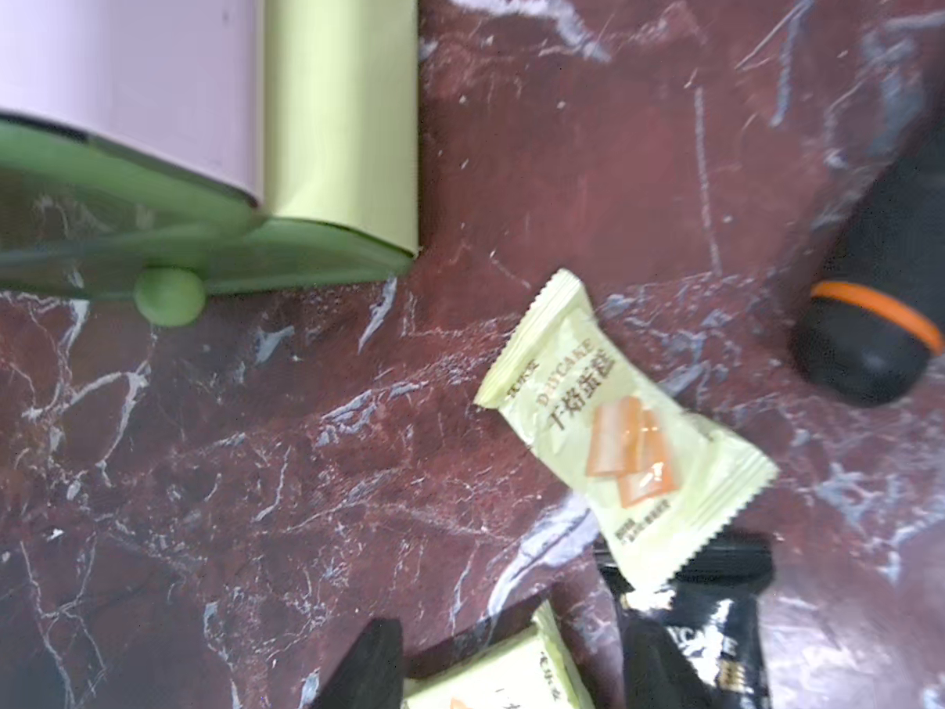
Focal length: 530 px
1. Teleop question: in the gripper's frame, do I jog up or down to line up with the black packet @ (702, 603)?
down
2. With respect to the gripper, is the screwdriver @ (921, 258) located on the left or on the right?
right
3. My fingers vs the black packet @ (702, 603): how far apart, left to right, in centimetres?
5.7 centimetres right
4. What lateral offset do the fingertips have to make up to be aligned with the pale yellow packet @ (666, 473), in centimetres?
4.6 centimetres right
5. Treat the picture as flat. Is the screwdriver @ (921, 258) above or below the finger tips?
above
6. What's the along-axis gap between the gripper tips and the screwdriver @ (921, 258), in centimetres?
about 6.1 centimetres
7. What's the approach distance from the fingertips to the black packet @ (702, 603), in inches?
about 1.9 inches
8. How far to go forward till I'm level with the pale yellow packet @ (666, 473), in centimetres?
about 6.5 centimetres
